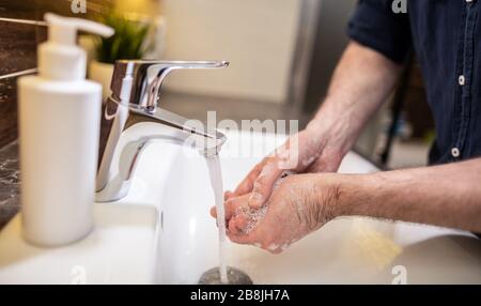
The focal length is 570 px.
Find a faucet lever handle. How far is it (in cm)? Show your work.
Location: (149, 79)
Endpoints: (111, 89), (228, 62)
Size in pixels = sqrt((228 - 111)^2 + (89 - 62)^2) = 120 px
True size ≈ 11.2 cm
Distance = focal length * true size / size in pixels = 570 * 11.2 / 120 = 53.2 cm
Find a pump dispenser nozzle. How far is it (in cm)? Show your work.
Location: (66, 47)
Endpoints: (49, 78), (82, 19)
Size in pixels = sqrt((82 - 49)^2 + (78 - 19)^2) = 68 px
True size ≈ 5.2 cm
Distance = focal length * true size / size in pixels = 570 * 5.2 / 68 = 43.6 cm
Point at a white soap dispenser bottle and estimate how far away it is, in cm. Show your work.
Location: (59, 136)
Endpoints: (52, 245), (65, 18)
Size in pixels = sqrt((65 - 52)^2 + (245 - 18)^2) = 227 px
True size ≈ 17.9 cm
Distance = focal length * true size / size in pixels = 570 * 17.9 / 227 = 44.9 cm
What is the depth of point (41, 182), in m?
0.45
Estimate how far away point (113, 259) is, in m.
0.49
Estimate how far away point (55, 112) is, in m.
0.43
